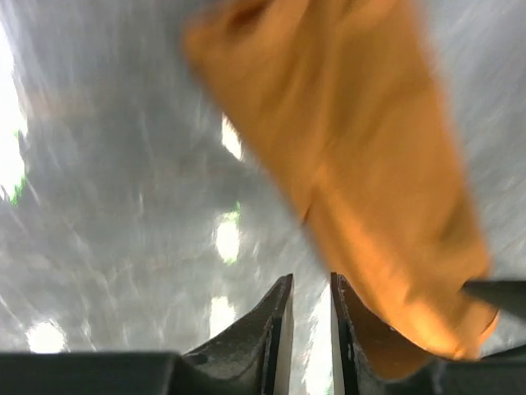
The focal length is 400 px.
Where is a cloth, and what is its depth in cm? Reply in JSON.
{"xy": [320, 75], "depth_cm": 15.1}
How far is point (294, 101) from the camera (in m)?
0.152
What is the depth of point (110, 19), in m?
0.116
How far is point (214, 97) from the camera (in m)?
0.139
